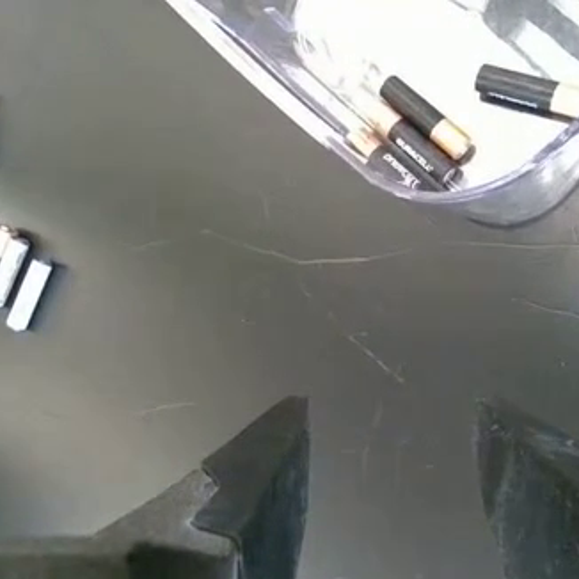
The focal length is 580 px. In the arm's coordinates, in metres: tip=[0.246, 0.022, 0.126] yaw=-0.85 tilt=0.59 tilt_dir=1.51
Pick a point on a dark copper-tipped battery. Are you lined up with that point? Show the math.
Dark copper-tipped battery: pixel (404, 98)
Spot straight below the gripper: (497, 384)
Gap right in the image ≈ -0.033 m
Gap up in the image ≈ 0.114 m
Image right, in the arm's axes = (cos(yaw), sin(yaw)) = (cos(-0.85), sin(-0.85)) = (0.660, -0.751)
Image up, in the arm's axes = (-sin(yaw), cos(yaw)) = (0.751, 0.660)
Move = gap right × image right + gap up × image up = -0.033 × (0.660, -0.751) + 0.114 × (0.751, 0.660) = (0.064, 0.100) m
Target = tip + move = (0.246, 0.022) + (0.064, 0.100) = (0.310, 0.122) m
Distance to move = √(0.064² + 0.100²) = 0.119 m
Lined up (within 0.02 m)? 0.119 ≥ 0.02, so no
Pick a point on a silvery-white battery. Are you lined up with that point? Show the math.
Silvery-white battery: pixel (29, 295)
Spot straight below the gripper: (497, 384)
Gap right in the image ≈ -0.250 m
Gap up in the image ≈ 0.043 m
Image right, in the arm's axes = (cos(yaw), sin(yaw)) = (cos(-0.85), sin(-0.85)) = (0.660, -0.751)
Image up, in the arm's axes = (-sin(yaw), cos(yaw)) = (0.751, 0.660)
Move = gap right × image right + gap up × image up = -0.250 × (0.660, -0.751) + 0.043 × (0.751, 0.660) = (-0.133, 0.216) m
Target = tip + move = (0.246, 0.022) + (-0.133, 0.216) = (0.113, 0.238) m
Distance to move = √((-0.133)² + 0.216²) = 0.254 m
Lined up (within 0.02 m)? 0.254 ≥ 0.02, so no
